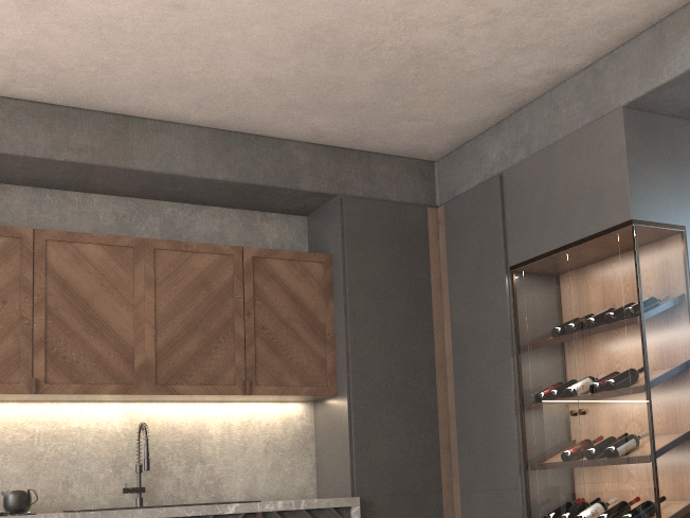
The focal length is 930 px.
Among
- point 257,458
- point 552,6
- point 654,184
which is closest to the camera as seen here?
point 552,6

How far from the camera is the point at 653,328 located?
4282mm

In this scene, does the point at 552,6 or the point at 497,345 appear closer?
the point at 552,6

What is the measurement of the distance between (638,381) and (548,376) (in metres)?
0.68

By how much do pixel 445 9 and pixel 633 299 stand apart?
1.57 meters

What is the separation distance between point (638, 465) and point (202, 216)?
3.01 meters

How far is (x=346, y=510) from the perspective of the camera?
5.16 meters

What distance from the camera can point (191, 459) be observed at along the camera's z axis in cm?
543

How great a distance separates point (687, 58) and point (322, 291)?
2.49 metres

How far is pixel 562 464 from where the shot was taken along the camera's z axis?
469cm

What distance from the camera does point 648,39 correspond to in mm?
4389

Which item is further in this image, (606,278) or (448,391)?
(448,391)

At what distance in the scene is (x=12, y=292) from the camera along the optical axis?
16.1 ft

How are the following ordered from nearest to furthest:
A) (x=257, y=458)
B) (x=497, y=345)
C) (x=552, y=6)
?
1. (x=552, y=6)
2. (x=497, y=345)
3. (x=257, y=458)

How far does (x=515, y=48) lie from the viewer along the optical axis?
15.0ft

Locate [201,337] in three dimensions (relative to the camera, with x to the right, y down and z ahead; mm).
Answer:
(-798, 441, 5274)

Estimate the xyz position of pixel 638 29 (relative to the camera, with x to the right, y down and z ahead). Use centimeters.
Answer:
(137, -107, 441)

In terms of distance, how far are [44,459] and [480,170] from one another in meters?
2.95

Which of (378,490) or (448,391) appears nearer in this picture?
(378,490)

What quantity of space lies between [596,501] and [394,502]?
4.43 ft

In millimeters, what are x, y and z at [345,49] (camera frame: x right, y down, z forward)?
(8, -984, 4555)

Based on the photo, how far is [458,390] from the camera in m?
5.58

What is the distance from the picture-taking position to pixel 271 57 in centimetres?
463
